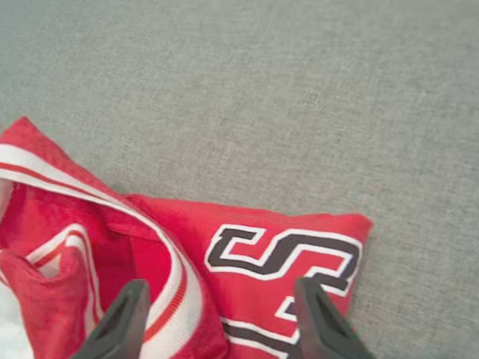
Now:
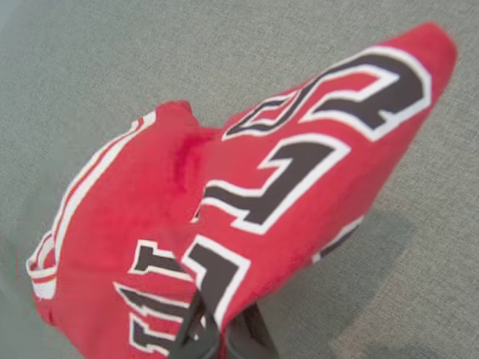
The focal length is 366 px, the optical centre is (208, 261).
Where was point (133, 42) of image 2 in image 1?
[4, 94]
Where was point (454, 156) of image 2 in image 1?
[303, 121]
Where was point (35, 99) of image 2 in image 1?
out of view
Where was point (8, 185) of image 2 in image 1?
out of view
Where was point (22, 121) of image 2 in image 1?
out of view
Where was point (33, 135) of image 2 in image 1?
out of view
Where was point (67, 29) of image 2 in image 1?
out of view
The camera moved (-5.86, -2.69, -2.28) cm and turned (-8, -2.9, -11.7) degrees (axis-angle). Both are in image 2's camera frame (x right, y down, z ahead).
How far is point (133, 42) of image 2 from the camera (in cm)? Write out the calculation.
Same point in image 1: (4, 94)
Lens distortion: too large to triangulate
Estimated depth ≈ 31.9 cm
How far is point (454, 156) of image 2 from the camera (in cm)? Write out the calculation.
Same point in image 1: (303, 121)
Lens distortion: small
Corrected for the turn = (303, 121) rotated by (8, 2.9, 11.7) degrees = (364, 83)
Shift in x = 364 − 454 = -90 px
Pixels from centre = 364 − 208 = 156 px
Depth = (focal length × move right − pixels from centre × move ahead) ÷ shift = (366 × (-5.86) − 156 × (-2.28)) ÷ (-90) = (-2144.76 − (-355.68)) ÷ (-90) = -1789.08 ÷ (-90) = 19.9 cm
